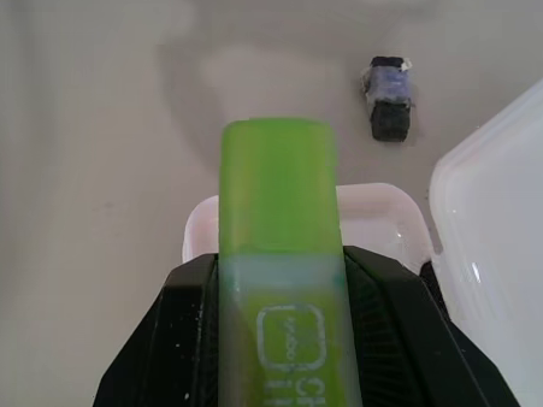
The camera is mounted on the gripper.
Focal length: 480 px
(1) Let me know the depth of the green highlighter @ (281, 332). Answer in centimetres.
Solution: 7.8 cm
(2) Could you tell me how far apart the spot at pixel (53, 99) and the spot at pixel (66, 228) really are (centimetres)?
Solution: 6.7 cm
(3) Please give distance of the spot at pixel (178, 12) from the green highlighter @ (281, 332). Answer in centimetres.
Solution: 21.4 cm
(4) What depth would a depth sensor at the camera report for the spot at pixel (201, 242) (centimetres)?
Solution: 16.7 cm
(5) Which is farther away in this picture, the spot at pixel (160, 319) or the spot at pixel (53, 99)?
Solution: the spot at pixel (53, 99)
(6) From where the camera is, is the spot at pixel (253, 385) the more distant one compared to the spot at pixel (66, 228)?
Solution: no
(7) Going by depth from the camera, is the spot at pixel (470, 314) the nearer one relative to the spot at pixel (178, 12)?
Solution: yes
